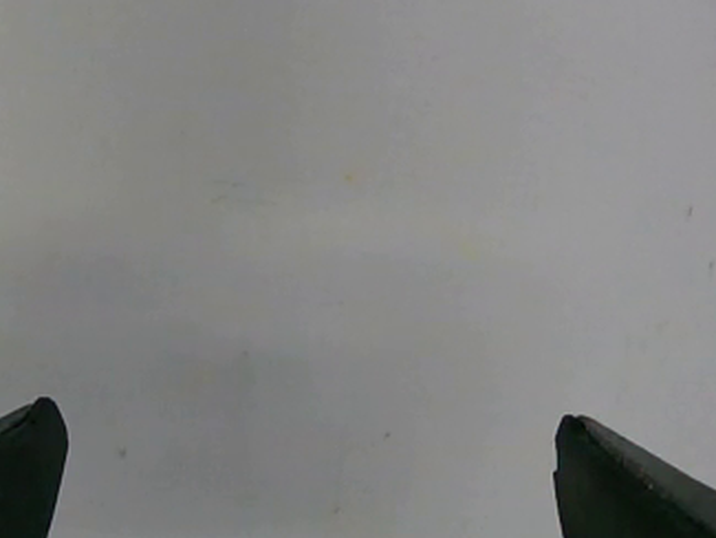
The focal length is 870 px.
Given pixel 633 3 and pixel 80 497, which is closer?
pixel 80 497

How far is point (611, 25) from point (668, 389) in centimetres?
20.2

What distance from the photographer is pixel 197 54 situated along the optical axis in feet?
1.150

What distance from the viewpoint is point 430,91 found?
1.324 ft

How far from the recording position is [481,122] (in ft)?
1.371

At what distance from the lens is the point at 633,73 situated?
46.3 centimetres

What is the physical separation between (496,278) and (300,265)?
4.19 inches

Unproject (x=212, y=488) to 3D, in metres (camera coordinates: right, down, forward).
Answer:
(-0.062, 0.094, 0.362)

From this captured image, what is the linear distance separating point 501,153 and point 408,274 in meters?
0.077

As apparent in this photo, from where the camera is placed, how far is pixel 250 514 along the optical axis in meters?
0.371

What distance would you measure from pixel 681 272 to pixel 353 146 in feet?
0.716

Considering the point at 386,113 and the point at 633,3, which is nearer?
the point at 386,113

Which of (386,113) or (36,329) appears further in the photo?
(386,113)

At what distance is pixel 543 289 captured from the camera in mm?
441

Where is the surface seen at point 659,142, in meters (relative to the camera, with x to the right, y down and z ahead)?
(0.163, -0.068, 0.474)

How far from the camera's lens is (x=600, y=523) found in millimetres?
123

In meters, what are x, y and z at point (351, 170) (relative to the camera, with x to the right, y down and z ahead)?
(-0.003, -0.043, 0.386)

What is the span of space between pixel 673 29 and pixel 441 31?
15.0cm

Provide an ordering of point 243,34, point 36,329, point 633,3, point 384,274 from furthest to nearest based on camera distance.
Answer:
1. point 633,3
2. point 384,274
3. point 243,34
4. point 36,329

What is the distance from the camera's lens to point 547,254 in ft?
1.447

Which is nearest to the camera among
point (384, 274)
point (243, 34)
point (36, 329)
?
point (36, 329)

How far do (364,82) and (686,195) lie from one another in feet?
0.686

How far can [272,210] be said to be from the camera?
14.53 inches
